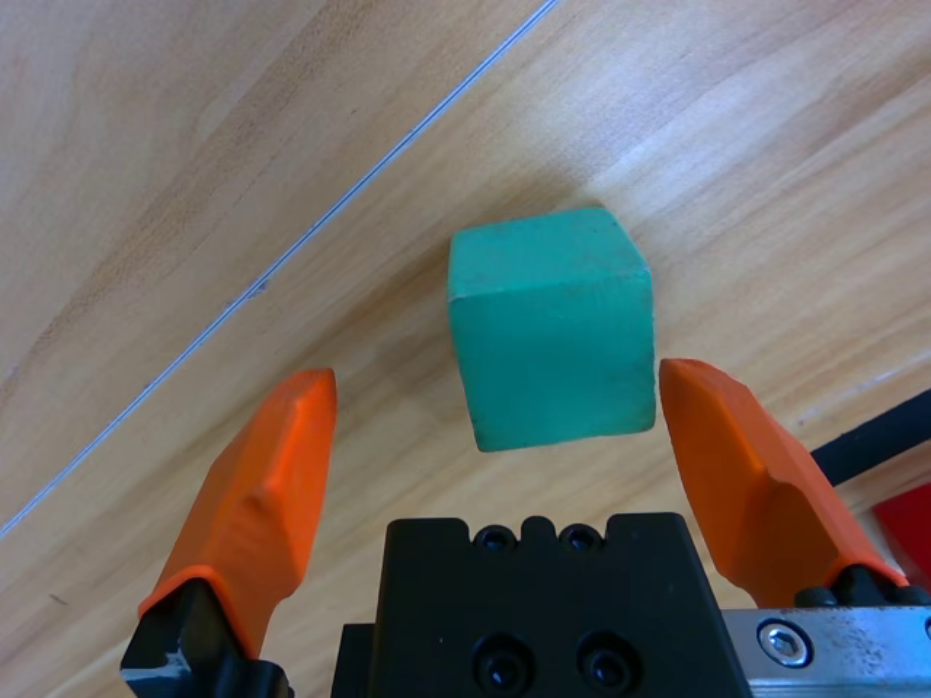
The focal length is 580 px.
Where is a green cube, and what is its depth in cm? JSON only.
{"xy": [550, 291], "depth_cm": 10.9}
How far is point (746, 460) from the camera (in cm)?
10.0
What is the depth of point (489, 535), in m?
0.082
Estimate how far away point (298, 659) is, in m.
0.246
